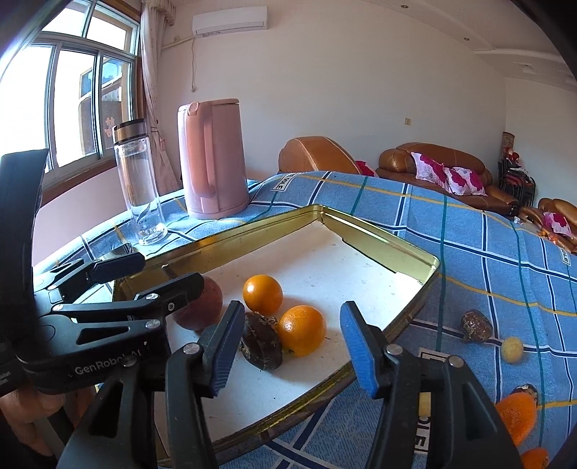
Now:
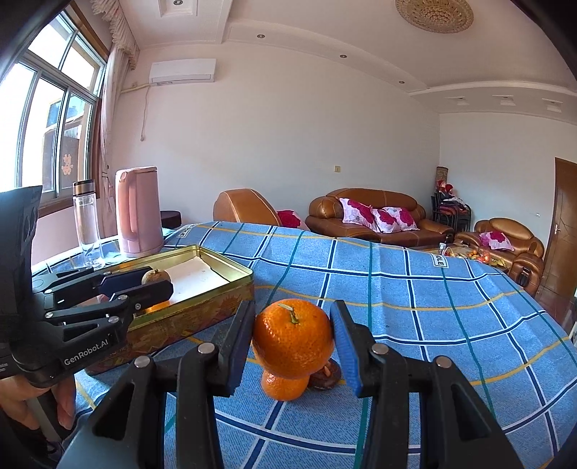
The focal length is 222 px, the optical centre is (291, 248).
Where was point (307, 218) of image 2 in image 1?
[377, 169]
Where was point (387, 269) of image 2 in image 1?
[531, 259]
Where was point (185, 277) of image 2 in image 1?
[309, 255]
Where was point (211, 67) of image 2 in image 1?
[262, 14]
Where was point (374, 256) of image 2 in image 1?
[520, 241]
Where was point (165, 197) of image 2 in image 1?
hidden
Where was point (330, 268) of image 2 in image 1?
[485, 250]
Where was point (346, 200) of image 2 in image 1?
[419, 155]
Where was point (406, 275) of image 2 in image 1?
[546, 269]
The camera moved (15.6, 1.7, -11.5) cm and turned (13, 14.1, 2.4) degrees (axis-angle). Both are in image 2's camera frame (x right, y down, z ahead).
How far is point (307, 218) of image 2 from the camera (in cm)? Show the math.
In image 1: (377, 169)
Lens distortion: too large to triangulate
Depth by eye ≈ 279.5 cm
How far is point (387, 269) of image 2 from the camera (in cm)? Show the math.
In image 1: (531, 259)
Lens distortion: too large to triangulate
Depth by eye ≈ 39.0 cm
